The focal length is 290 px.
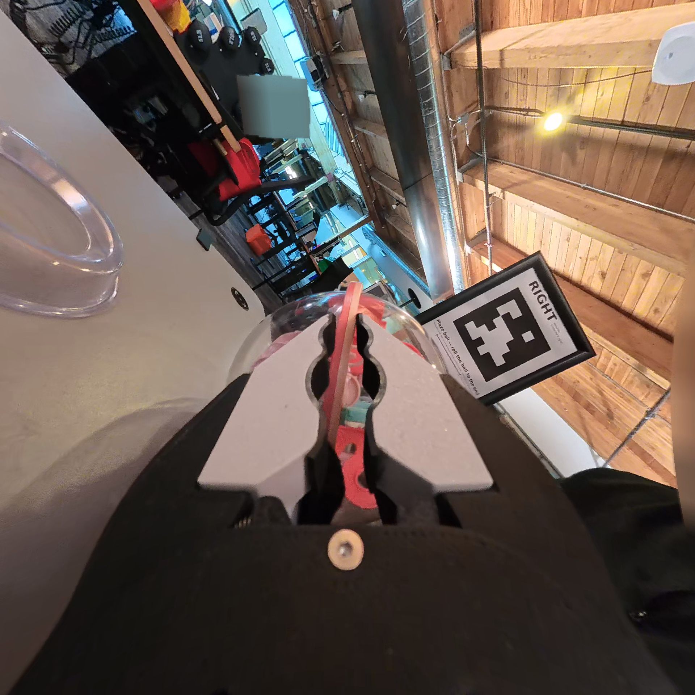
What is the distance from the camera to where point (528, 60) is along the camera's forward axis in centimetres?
235.7

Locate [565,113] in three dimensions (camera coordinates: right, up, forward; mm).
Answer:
(2025, 2173, 2707)

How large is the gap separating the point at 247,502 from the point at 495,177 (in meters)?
4.537

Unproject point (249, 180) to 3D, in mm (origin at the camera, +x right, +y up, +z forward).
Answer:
(-548, 937, 1632)

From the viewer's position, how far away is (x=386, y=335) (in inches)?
4.50

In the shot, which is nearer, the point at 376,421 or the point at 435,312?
the point at 376,421

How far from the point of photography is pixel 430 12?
8.627ft

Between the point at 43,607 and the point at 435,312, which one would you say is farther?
the point at 435,312

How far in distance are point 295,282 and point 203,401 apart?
4.233 meters

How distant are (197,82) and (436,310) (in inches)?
47.42

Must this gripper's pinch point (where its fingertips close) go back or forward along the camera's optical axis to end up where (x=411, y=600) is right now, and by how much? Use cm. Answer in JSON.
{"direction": "back", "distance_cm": 10.8}

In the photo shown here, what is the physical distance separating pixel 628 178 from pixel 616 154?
0.240m

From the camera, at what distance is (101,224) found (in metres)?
0.175

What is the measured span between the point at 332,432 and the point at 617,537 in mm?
334

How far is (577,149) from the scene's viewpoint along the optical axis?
2778 millimetres

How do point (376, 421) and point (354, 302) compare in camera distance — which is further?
point (354, 302)

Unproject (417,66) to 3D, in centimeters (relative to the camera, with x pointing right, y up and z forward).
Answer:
(70.6, 283.7, 293.9)

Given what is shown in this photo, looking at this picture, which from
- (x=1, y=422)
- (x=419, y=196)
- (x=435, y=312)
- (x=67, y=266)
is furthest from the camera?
(x=419, y=196)

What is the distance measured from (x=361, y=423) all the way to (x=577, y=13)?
12.331 feet

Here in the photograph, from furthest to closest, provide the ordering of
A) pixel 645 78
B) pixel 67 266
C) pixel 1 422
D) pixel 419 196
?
1. pixel 419 196
2. pixel 645 78
3. pixel 67 266
4. pixel 1 422

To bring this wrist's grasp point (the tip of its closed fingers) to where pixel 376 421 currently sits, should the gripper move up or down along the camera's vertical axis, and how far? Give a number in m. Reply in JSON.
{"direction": "down", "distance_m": 0.035}

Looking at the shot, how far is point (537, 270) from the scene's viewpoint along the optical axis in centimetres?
61.0

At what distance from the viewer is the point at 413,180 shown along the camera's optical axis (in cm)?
416.4

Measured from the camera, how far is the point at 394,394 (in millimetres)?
86

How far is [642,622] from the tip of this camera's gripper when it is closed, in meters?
0.329

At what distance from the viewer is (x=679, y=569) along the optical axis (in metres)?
0.238

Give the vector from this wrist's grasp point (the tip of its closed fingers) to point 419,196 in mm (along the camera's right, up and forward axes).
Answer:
(1067, 2234, 4178)
